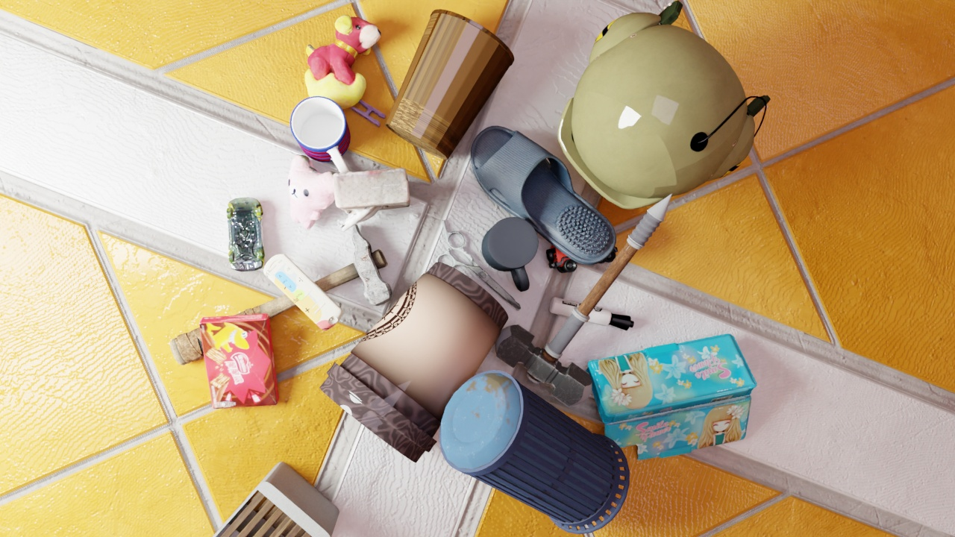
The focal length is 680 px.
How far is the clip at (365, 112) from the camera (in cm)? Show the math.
Opposite edges: (352, 106), (381, 124)
Real size across the view ≈ 4.9 cm
Size in pixels = √((381 - 352)² + (124 - 106)²) = 34 px
Depth = focal length · real size / size in pixels = 680 · 4.9 / 34 = 98.0 cm
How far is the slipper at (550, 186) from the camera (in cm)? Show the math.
Opposite edges: (472, 141), (616, 251)
Real size across the view ≈ 25.4 cm
Size in pixels = √((616 - 472)² + (251 - 141)²) = 181 px
Depth = focal length · real size / size in pixels = 680 · 25.4 / 181 = 95.4 cm
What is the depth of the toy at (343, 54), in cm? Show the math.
Opposite edges: (360, 17), (335, 102)
Real size across the view ≈ 12.7 cm
Size in pixels = √((360 - 335)² + (102 - 17)²) = 89 px
Depth = focal length · real size / size in pixels = 680 · 12.7 / 89 = 97.0 cm
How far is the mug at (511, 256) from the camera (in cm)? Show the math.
Opposite edges: (519, 217), (520, 291)
Real size across the view ≈ 10.5 cm
Size in pixels = √((520 - 519)² + (291 - 217)²) = 74 px
Depth = focal length · real size / size in pixels = 680 · 10.5 / 74 = 96.5 cm
